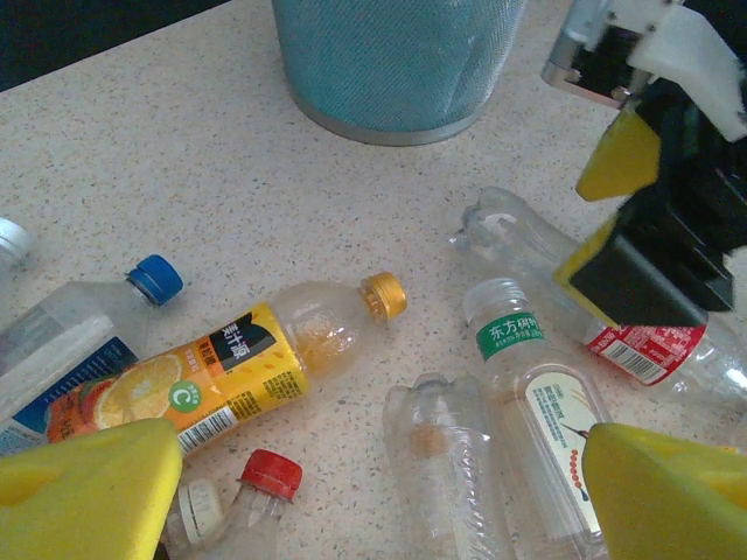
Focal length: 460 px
**Seen from the reverse side of a transparent slide of this photo, which side of the blue-capped bottle seen at (84, 333) is the yellow cap seen at (385, 285) on: right or left?**
left

**From the camera's viewpoint, should the yellow cap seen at (385, 285) be moved left or right to close the sideways gap to the blue-capped bottle seen at (84, 333)?**
left

